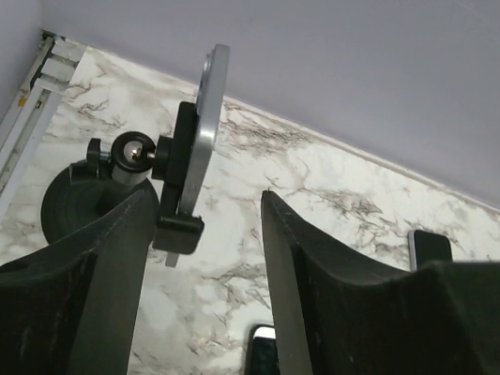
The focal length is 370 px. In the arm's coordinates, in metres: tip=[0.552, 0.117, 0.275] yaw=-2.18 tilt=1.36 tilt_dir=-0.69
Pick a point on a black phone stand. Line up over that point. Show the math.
Black phone stand: at (79, 202)
Spot straight below the gripper: (177, 227)
Error right in the image ~ -0.047 m
Error up in the image ~ 0.066 m
Image right, in the arm's axes = (cos(yaw), sin(yaw)) = (cos(-2.18), sin(-2.18)) = (-0.572, -0.820)
Image up, in the arm's axes = (-sin(yaw), cos(yaw)) = (0.820, -0.572)
Move = error right * image right + error up * image up = -0.047 * (-0.572, -0.820) + 0.066 * (0.820, -0.572) = (0.081, 0.001) m
Target = tip + move = (0.552, 0.117) + (0.081, 0.001) = (0.633, 0.118) m
Length of the move = sqrt(0.081**2 + 0.001**2) = 0.081 m
Lined up to begin with (within 0.02 m)? 0.081 >= 0.02, so no
